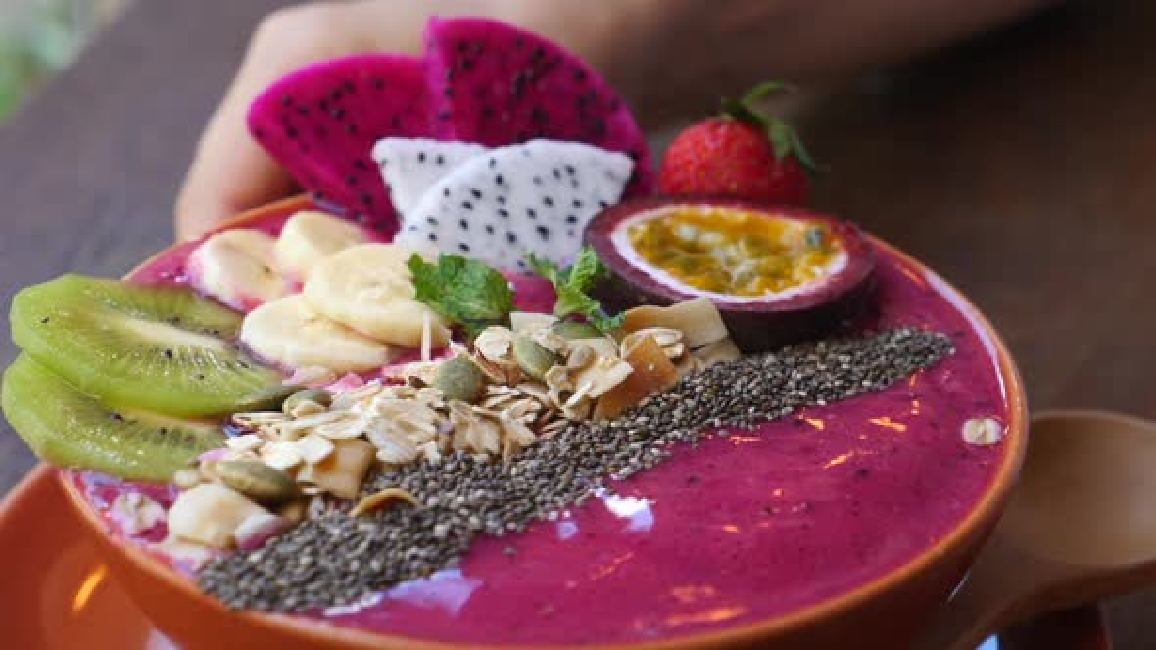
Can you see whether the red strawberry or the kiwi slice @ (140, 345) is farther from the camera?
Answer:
The red strawberry is further.
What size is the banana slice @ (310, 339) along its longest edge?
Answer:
Maybe 28 mm.
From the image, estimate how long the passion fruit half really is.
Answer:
It measures roughly 54 mm.
